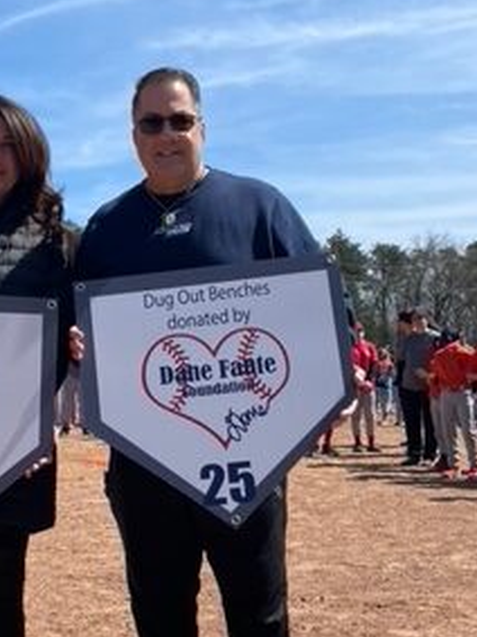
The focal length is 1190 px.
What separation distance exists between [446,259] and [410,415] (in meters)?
62.8

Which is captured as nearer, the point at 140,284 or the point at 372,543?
the point at 140,284

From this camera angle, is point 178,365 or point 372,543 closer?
point 178,365

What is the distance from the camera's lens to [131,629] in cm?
615

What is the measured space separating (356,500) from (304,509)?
3.85ft

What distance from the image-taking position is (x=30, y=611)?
658 cm

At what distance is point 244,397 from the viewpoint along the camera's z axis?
12.2 feet

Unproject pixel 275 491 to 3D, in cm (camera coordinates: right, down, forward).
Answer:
(12, 54, 370)

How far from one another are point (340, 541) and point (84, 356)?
6.41m

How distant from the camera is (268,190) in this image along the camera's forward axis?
3.93 m

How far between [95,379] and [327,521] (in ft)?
25.3

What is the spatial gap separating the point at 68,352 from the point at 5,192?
532 millimetres

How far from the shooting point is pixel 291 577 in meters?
7.90

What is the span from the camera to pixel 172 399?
3.68 meters

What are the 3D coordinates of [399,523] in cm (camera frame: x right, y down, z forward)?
(147, 187, 1095)

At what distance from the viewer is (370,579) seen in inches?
309

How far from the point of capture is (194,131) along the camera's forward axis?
3.77 m

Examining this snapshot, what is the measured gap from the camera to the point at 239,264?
12.0 ft

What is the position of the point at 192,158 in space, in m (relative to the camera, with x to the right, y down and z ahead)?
(-0.15, -0.49, 3.76)

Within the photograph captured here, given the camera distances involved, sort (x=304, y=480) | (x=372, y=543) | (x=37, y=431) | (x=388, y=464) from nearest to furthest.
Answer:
1. (x=37, y=431)
2. (x=372, y=543)
3. (x=304, y=480)
4. (x=388, y=464)

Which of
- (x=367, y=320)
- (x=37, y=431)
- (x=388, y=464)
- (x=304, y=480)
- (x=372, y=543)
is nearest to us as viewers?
(x=37, y=431)

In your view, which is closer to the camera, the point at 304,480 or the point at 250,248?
the point at 250,248

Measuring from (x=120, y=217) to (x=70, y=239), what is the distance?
180mm
